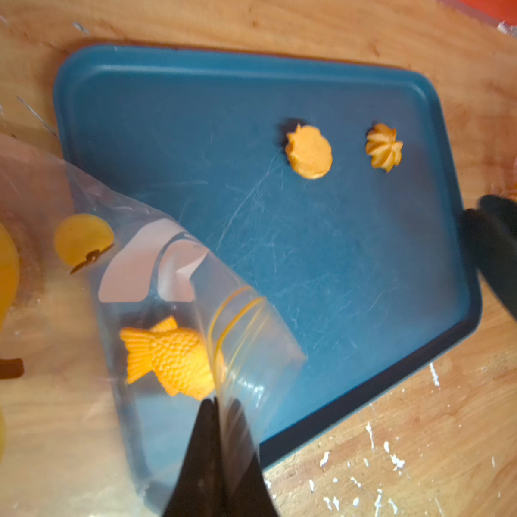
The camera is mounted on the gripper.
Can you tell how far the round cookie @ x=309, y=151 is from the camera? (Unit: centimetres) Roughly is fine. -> ~23 cm
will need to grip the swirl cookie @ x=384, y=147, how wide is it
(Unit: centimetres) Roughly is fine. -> ~3 cm
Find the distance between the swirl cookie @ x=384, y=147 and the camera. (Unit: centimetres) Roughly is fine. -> ~27 cm
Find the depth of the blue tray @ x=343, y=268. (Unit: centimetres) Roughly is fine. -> ~25 cm
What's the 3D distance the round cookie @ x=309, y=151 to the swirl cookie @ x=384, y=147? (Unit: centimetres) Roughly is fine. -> ~10 cm
